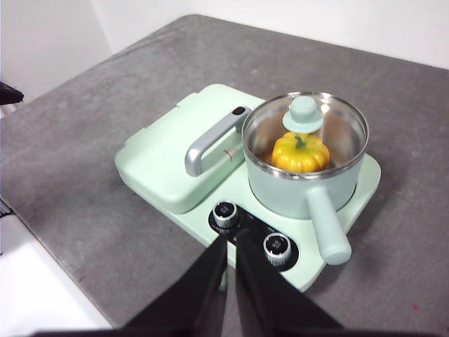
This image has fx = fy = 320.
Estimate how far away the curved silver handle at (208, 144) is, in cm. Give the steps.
Physical size ≈ 13.2 cm
Opposite edges: (186, 169), (245, 107)
Apparent size = √((245 − 186)² + (169 − 107)²) = 86 px
Depth = focal length × physical size ÷ apparent size = 320 × 13.2 ÷ 86 = 49.1 cm
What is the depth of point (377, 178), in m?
0.451
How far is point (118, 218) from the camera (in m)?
0.530
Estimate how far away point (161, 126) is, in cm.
53.9
